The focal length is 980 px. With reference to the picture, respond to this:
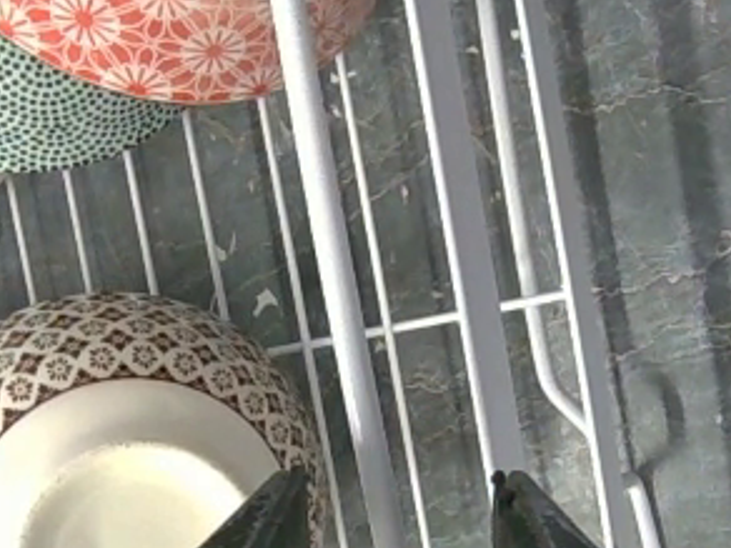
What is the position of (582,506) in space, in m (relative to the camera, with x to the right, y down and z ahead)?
(0.063, 0.067, 0.274)

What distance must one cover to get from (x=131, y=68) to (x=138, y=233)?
0.492ft

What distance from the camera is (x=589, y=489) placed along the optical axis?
0.273 m

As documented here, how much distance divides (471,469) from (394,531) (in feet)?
0.498

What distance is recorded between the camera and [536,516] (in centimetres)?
11.6

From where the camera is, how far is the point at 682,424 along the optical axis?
259mm

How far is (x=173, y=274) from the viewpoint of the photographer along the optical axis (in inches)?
13.85

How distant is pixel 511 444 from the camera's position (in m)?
0.176

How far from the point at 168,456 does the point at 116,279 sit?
0.170m

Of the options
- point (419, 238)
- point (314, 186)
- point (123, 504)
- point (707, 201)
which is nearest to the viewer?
point (314, 186)

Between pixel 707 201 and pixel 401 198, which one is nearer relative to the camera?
pixel 707 201

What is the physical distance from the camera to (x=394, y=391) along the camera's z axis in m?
0.306

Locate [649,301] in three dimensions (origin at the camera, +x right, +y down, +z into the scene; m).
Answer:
(0.077, 0.008, 0.263)

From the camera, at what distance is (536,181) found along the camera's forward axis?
0.280 meters

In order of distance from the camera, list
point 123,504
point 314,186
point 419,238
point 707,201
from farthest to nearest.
point 419,238 > point 707,201 > point 123,504 > point 314,186

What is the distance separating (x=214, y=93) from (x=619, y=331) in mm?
126

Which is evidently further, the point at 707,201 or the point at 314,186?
the point at 707,201

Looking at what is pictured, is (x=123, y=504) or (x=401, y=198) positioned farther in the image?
(x=401, y=198)

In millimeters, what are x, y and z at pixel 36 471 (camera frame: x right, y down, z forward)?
(-69, 42, 205)

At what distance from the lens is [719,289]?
253mm

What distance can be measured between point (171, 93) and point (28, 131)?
4.8 centimetres

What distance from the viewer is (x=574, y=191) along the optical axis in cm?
22.3
